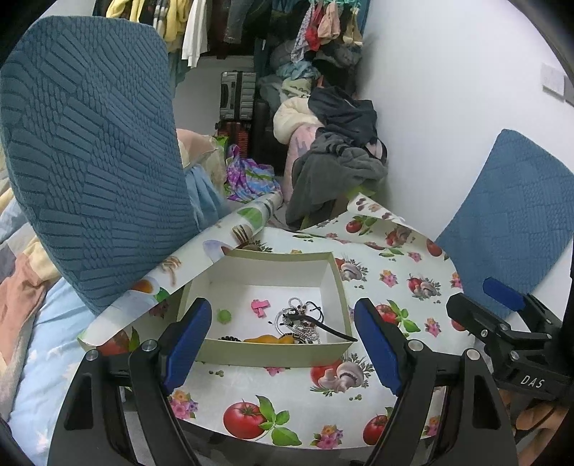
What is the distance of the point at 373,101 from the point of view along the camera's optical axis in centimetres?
113.0

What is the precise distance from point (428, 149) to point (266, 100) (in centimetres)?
115.8

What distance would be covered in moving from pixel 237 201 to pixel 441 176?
1.18 meters

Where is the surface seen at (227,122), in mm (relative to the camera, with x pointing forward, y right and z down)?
(1475, -414, -898)

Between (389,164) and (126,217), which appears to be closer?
(126,217)

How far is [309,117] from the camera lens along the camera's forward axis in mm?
1099

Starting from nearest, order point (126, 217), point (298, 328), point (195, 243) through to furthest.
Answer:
point (126, 217), point (195, 243), point (298, 328)

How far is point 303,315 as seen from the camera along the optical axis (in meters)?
0.38

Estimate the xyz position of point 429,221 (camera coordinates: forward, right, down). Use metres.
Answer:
(0.734, 0.583, -0.076)

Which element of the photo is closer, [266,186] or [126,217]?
[126,217]

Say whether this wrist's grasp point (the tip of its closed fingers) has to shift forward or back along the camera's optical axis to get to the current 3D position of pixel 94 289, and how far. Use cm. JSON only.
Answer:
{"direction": "forward", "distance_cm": 4.8}

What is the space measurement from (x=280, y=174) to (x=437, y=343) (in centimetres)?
148.0

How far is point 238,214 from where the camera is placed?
0.52 m

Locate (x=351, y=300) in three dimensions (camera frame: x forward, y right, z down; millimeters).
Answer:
(447, 147, 128)

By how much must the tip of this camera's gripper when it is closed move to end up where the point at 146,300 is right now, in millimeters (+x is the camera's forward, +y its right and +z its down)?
(66, -143, 28)

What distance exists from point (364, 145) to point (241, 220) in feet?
2.45

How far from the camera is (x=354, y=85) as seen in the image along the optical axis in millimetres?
1254

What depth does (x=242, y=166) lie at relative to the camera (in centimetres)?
148.6

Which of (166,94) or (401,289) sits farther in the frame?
(401,289)

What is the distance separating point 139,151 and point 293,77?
4.763ft

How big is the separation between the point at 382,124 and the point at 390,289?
3.369ft

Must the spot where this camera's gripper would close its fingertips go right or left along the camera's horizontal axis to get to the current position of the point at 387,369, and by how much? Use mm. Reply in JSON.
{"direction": "right", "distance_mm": 43}

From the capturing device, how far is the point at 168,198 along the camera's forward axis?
0.38 meters

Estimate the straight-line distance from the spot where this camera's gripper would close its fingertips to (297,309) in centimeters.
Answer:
30.5

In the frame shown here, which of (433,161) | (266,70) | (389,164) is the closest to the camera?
(433,161)

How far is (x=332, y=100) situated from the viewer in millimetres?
995

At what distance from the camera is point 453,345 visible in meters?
0.36
